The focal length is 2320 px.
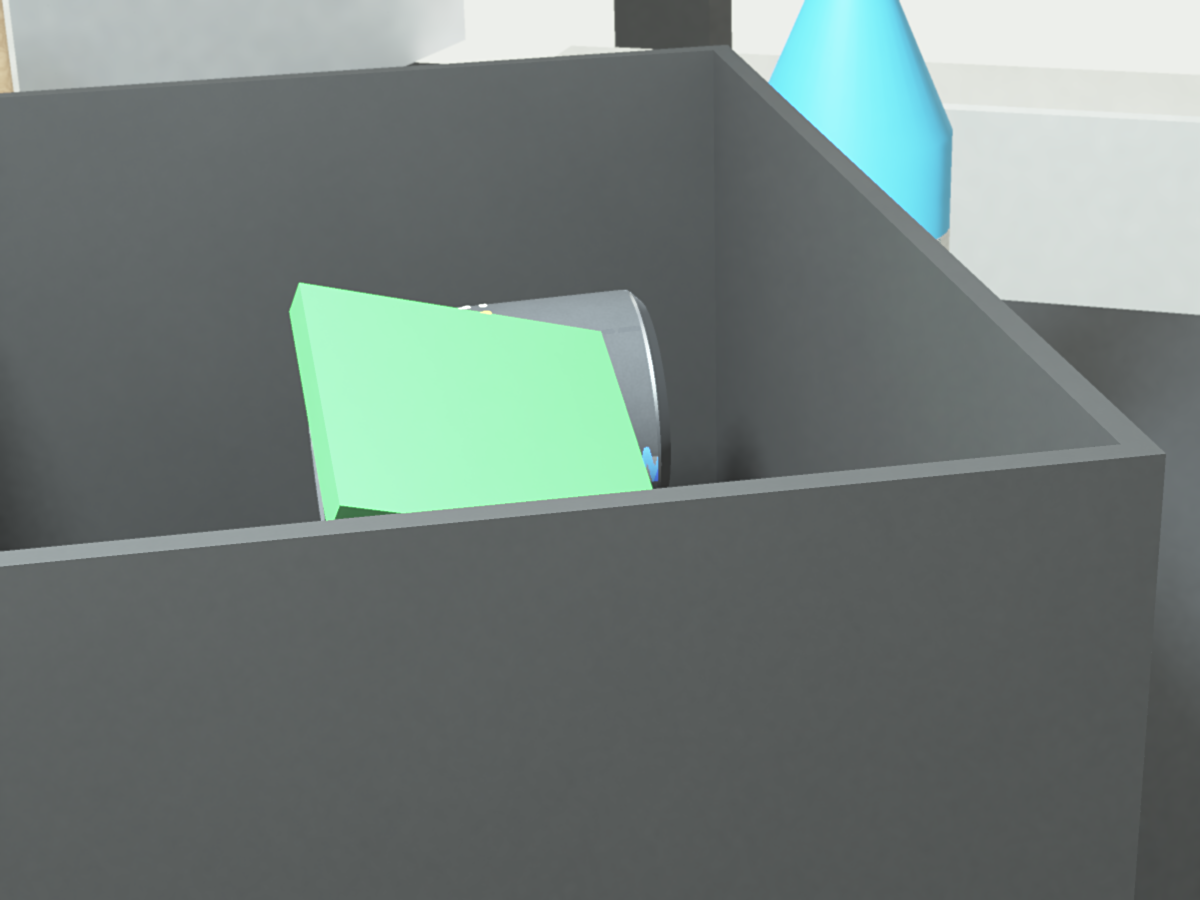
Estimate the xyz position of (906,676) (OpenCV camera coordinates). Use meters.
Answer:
(0.065, 0.048, 0.489)

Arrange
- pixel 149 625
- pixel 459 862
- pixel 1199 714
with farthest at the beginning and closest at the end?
pixel 1199 714
pixel 459 862
pixel 149 625

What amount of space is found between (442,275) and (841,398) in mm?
202

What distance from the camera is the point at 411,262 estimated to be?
0.85m

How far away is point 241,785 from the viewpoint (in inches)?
18.54

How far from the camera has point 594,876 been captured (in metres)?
0.49

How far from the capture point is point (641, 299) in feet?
2.85

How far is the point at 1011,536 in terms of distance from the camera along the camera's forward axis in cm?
48.1

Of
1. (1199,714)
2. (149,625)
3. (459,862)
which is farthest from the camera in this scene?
(1199,714)

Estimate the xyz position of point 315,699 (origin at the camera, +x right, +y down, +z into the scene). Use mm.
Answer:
(-57, 50, 467)

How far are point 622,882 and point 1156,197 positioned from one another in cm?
162.3

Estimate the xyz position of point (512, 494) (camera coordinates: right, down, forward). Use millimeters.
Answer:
(-22, 11, 586)

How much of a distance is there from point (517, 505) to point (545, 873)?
0.273 ft

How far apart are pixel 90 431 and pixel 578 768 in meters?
0.41

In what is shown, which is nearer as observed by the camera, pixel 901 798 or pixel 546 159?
pixel 901 798

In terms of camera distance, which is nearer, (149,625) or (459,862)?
(149,625)

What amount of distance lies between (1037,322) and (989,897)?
73.2cm

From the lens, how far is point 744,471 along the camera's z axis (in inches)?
33.49

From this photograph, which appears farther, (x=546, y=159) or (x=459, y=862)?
(x=546, y=159)

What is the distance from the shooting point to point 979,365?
0.57m

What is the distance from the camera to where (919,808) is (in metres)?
0.50

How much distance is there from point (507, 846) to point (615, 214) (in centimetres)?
40.5

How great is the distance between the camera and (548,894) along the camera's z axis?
494 mm
